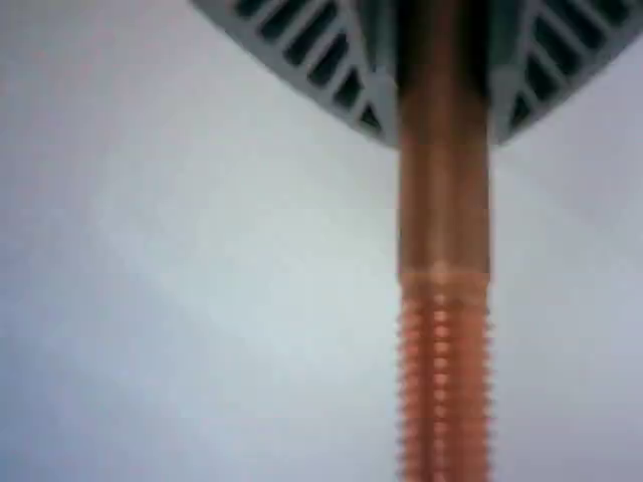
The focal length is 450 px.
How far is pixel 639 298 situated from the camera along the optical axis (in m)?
0.147

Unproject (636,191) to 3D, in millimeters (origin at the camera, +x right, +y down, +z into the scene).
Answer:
(96, -15, 139)

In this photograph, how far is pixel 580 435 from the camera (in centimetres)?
16.7

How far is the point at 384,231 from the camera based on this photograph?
171 millimetres

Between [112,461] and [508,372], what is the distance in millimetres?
203

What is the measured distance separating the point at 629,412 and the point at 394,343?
0.084 meters

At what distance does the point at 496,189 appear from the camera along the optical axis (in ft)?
0.502

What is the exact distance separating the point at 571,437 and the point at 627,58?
13.1 centimetres

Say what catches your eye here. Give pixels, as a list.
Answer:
- white sheet [182, 282]
- copper-coloured metal bolt [442, 261]

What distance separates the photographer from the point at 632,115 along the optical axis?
0.133m

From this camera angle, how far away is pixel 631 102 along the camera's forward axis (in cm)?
13.2

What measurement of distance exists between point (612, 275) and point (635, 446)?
0.216 ft

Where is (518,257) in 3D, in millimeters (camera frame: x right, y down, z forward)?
(68, 6, 157)

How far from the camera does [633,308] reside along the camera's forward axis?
0.487ft

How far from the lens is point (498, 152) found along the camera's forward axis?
149mm
